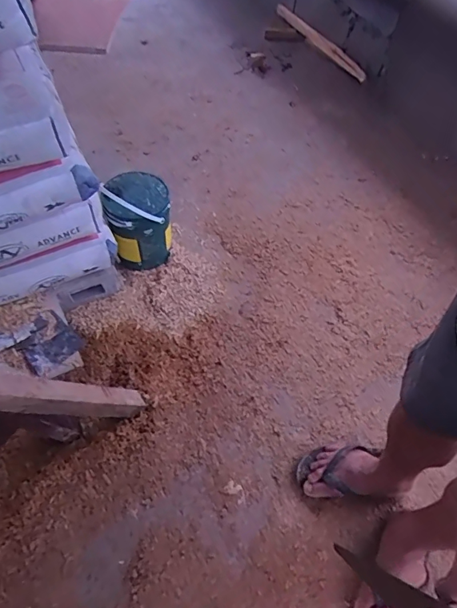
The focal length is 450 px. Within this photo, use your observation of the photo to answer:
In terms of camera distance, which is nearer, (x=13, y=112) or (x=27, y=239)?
(x=13, y=112)

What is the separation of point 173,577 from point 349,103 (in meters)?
1.740

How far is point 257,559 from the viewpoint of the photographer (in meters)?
0.890

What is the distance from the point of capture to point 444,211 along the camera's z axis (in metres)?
1.528

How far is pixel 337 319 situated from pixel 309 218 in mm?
383

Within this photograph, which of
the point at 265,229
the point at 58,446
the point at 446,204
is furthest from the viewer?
the point at 446,204

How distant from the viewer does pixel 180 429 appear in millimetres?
1022

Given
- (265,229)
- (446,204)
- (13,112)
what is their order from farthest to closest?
(446,204), (265,229), (13,112)

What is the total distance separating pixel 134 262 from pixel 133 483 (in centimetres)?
57.1

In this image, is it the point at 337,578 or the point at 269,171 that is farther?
the point at 269,171

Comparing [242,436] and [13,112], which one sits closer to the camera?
[13,112]

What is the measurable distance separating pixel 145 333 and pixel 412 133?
132.4 centimetres

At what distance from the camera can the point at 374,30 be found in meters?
1.787

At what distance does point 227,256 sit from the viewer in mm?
1341

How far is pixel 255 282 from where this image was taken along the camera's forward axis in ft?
4.216

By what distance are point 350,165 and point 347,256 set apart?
47.5 cm

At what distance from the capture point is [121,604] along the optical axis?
2.731ft

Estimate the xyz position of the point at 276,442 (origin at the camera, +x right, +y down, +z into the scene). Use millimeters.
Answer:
(109, 314, 1027)

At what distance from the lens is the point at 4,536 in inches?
33.99

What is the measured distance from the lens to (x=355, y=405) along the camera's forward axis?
3.577 feet

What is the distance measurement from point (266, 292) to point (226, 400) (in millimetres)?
345

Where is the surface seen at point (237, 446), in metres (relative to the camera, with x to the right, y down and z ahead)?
(0.020, 0.320, 1.014)

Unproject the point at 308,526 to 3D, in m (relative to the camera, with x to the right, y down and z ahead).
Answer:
(0.163, 0.457, 0.928)
